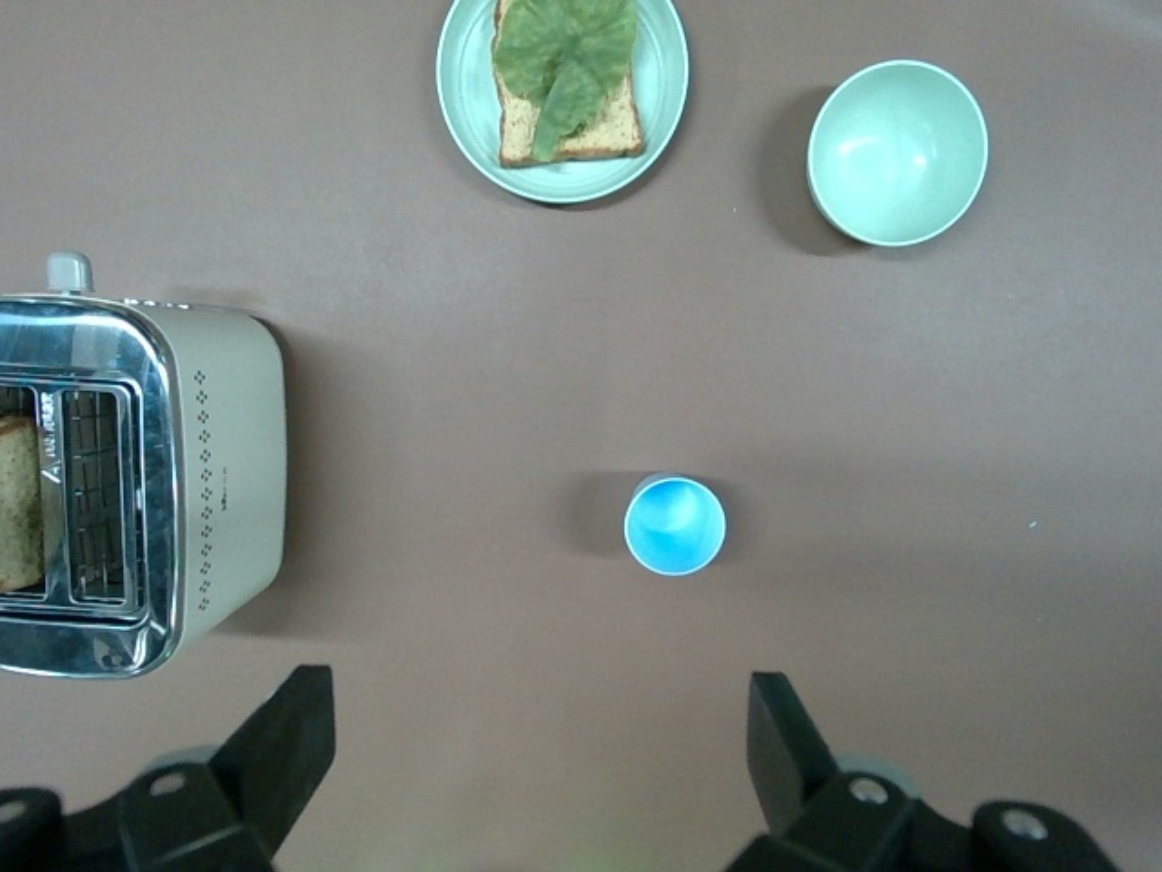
How many centimeters is the blue cup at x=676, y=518 from the camera along each axis? The axes are x right, y down, z forward; give signed x, y, z. (7.7, 6.4, 60.5)
